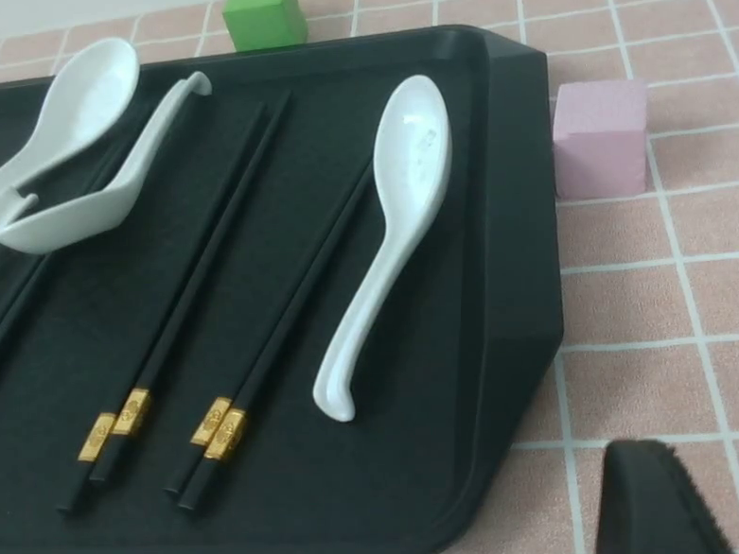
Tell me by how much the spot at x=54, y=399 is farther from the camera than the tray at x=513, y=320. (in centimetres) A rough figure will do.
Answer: 5 cm.
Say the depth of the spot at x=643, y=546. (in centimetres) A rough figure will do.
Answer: 9 cm.
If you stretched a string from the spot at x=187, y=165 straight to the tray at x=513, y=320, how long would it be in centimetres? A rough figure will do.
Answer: 22 cm.
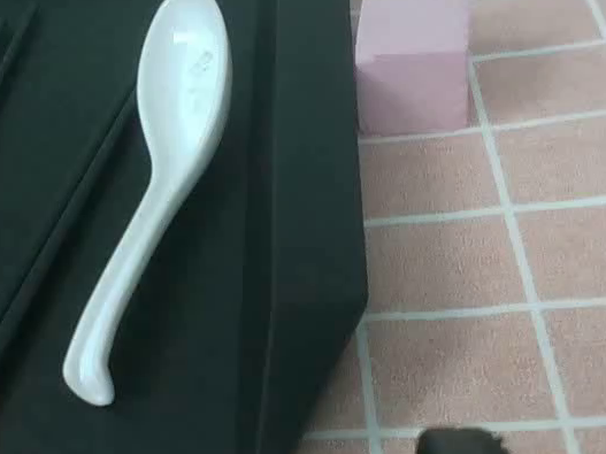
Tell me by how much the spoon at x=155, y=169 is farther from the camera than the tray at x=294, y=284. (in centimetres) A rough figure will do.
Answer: 6 cm.
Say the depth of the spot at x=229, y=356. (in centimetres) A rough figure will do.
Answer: 31 cm.
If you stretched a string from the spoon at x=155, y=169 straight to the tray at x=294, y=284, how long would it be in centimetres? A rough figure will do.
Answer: 9 cm.
